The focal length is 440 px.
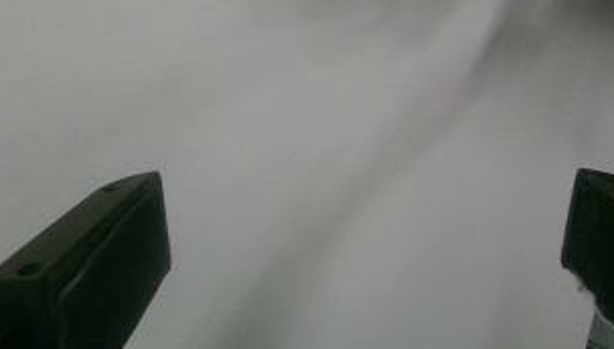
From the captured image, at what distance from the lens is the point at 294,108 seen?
210mm

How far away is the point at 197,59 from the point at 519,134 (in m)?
0.17

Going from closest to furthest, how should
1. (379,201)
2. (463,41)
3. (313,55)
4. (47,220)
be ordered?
1. (47,220)
2. (379,201)
3. (313,55)
4. (463,41)

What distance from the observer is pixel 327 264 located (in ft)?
0.56

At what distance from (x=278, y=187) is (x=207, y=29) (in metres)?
0.10

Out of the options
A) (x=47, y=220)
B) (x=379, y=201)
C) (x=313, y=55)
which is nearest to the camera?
(x=47, y=220)

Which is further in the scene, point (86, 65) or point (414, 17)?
point (414, 17)

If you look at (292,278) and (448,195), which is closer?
(292,278)

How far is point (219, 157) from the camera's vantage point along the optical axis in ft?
0.62

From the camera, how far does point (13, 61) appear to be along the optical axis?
0.643 feet

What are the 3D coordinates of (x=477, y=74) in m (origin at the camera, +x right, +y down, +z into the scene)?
(0.099, -0.058, 0.249)

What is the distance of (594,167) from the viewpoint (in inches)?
8.89

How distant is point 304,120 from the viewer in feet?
0.68

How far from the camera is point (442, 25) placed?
0.874ft

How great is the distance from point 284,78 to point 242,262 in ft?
0.32

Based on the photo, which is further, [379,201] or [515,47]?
[515,47]

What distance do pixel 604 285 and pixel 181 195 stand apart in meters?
0.14

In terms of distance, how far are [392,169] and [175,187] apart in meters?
0.10

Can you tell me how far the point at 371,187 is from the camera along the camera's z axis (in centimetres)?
19.4

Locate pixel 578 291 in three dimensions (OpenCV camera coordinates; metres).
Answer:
(0.116, 0.050, 0.185)

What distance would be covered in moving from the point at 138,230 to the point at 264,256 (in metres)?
0.09

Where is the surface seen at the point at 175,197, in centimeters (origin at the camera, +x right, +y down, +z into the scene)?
(-5.2, 0.9, 17.6)

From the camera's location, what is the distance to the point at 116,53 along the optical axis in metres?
0.21
